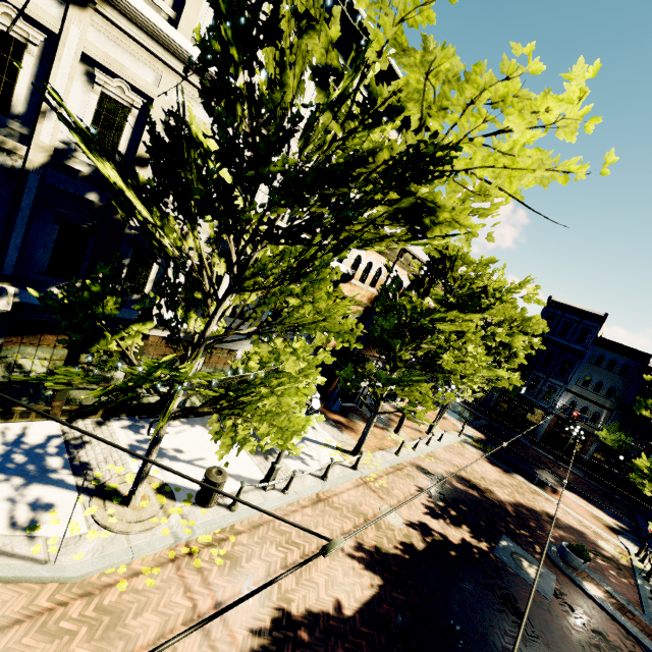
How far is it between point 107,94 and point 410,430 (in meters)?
20.7

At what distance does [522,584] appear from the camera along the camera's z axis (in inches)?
451

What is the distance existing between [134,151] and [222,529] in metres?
9.78

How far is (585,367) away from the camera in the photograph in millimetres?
32781

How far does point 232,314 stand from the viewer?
11.6 m

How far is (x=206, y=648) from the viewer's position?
19.5 ft

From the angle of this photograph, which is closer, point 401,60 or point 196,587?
point 401,60

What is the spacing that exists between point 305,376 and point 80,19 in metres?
8.32

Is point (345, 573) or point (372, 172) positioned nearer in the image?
point (372, 172)

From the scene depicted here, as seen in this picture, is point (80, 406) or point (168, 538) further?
point (80, 406)

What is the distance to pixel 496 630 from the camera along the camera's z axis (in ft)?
29.9

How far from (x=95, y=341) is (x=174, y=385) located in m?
1.84

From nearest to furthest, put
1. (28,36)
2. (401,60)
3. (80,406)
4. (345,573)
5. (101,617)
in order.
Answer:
1. (401,60)
2. (101,617)
3. (28,36)
4. (345,573)
5. (80,406)

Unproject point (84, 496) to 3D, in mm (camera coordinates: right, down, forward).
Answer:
(-5581, 3936, 7520)

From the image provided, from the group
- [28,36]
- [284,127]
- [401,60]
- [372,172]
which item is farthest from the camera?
[28,36]

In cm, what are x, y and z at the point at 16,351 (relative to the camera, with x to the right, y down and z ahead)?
(-765, 64, 807)

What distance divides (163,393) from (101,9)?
7797mm

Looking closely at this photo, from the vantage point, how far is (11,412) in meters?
8.52

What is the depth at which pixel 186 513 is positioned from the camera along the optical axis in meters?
8.23

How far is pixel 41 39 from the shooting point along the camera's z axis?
626 centimetres

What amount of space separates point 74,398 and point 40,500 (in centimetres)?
315

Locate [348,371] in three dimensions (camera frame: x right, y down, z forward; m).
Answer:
(0.96, 1.90, 13.65)

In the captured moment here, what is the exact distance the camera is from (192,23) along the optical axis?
762 cm
